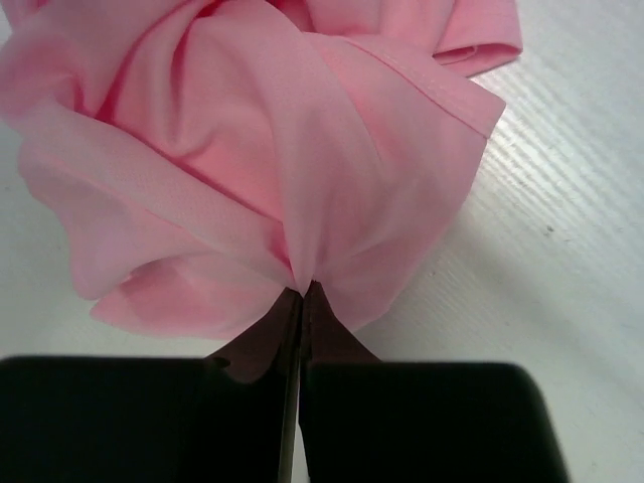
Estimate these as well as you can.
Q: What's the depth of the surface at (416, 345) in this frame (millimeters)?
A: 193 mm
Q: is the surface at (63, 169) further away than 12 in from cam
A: No
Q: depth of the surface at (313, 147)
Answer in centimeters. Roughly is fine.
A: 12 cm
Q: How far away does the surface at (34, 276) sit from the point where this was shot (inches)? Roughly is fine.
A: 10 in
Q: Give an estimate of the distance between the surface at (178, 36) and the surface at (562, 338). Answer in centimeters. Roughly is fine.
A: 19 cm
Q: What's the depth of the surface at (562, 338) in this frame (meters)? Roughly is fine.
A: 0.17 m
